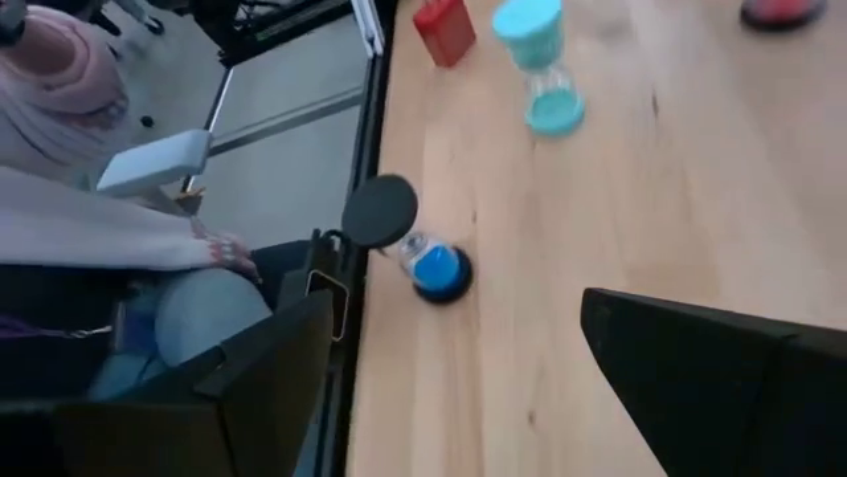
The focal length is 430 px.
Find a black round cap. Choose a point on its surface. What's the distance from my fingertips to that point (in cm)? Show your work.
Where the fingertips would meet: pixel (463, 310), depth ≈ 10.9 cm
Black round cap: pixel (380, 210), depth ≈ 24.4 cm
Ahead = object depth − fingertip depth = 24.4 − 10.9 = 13.5 cm
Right of the fingertips ≈ -3.4 cm
Down from the fingertips ≈ -3.4 cm
Straight-line distance = √(ahead² + right² + down²) = √(13.5² + (-3.4)² + (-3.4)²) = 14.3 cm
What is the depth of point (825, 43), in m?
0.279
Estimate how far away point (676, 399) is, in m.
0.074
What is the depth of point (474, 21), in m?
0.448
